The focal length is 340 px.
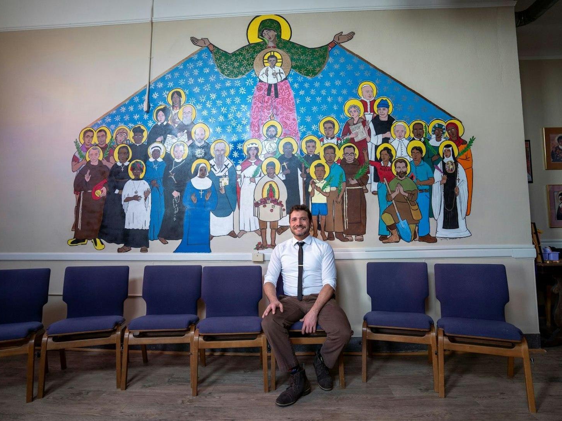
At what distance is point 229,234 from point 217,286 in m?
0.62

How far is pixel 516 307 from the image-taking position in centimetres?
359

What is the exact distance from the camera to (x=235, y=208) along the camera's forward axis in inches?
150

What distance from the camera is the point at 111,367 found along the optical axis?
3.35m

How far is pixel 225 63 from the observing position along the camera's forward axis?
13.1 feet

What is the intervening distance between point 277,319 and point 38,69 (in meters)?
4.15

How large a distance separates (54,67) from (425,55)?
4.42 m

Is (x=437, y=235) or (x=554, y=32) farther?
(x=554, y=32)

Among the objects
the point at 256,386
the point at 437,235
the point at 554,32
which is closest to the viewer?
the point at 256,386

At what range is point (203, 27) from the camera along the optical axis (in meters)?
4.05

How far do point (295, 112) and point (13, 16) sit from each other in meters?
3.70

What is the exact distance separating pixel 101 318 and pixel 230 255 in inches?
52.8

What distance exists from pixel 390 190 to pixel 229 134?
6.29ft

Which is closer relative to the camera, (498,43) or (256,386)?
(256,386)

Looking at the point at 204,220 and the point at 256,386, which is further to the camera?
the point at 204,220

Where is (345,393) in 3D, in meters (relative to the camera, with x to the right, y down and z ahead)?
(0.51, 1.46, 2.69)

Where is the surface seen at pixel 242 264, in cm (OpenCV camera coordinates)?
(-43, 60, 380)

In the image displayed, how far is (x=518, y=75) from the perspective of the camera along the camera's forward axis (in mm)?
3720

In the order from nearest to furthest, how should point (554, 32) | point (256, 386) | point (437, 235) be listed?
point (256, 386) < point (437, 235) < point (554, 32)

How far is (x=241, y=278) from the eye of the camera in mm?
3442

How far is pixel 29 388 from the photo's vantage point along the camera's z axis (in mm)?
2682

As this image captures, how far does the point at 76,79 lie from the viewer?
4.15m

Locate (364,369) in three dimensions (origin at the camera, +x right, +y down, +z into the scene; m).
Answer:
(0.72, 1.37, 2.92)
